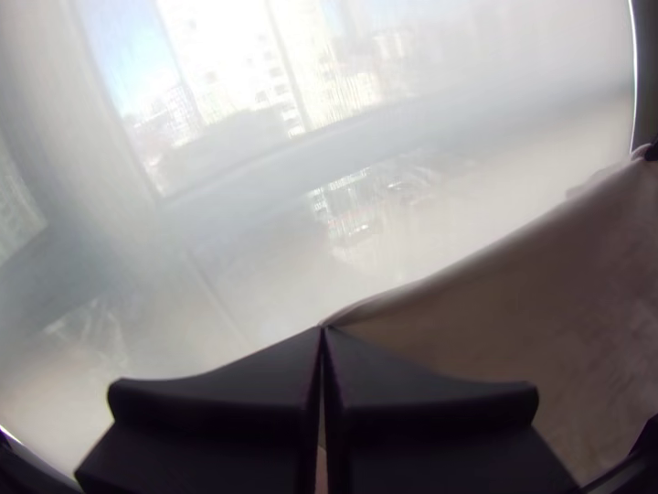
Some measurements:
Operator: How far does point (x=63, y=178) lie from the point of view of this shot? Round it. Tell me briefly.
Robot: The distance between the lens and point (x=63, y=178) is 0.22 m.
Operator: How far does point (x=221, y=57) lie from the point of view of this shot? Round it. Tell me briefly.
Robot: The distance between the lens and point (x=221, y=57) is 0.23 m.
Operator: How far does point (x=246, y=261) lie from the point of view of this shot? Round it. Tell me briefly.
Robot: The distance between the lens and point (x=246, y=261) is 0.34 m.
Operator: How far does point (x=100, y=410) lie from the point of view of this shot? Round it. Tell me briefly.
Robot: The distance between the lens and point (x=100, y=410) is 0.35 m.
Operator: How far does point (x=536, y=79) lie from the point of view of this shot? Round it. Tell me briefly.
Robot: The distance between the lens and point (x=536, y=79) is 0.37 m.
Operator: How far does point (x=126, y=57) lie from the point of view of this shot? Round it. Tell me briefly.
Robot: The distance between the lens and point (x=126, y=57) is 0.20 m.
